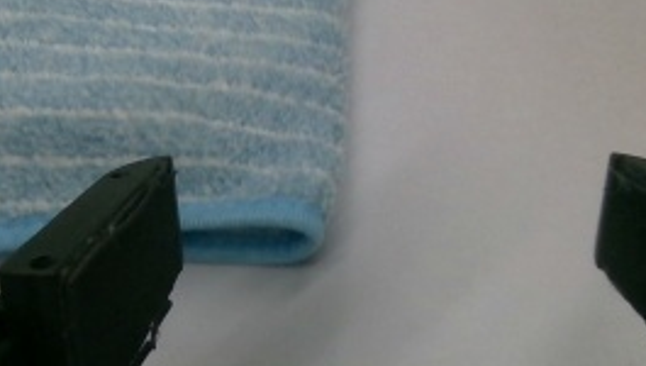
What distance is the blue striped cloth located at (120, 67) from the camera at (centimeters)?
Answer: 17 cm, roughly.
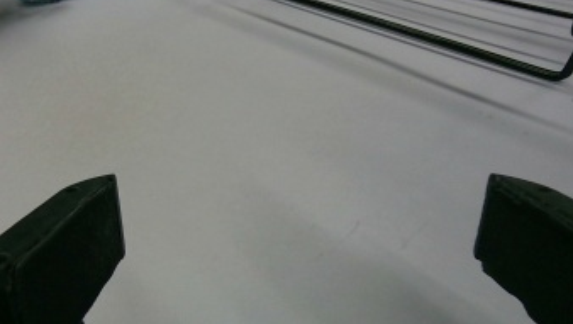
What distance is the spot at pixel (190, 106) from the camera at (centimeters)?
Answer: 21 cm, roughly.
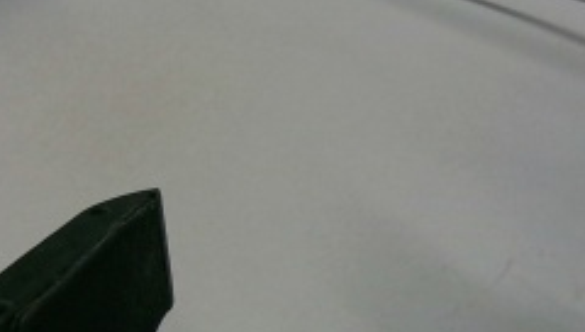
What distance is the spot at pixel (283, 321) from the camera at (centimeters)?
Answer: 15 cm, roughly.
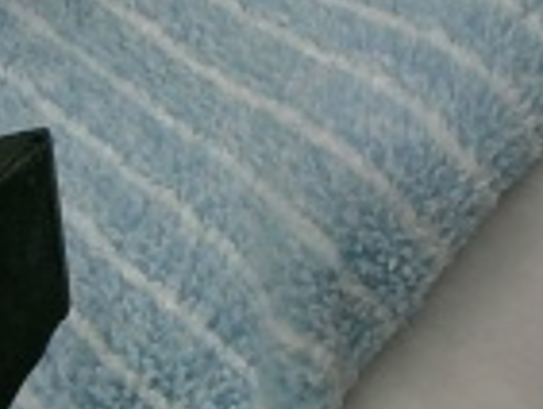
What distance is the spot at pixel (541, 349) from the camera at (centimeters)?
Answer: 15 cm, roughly.
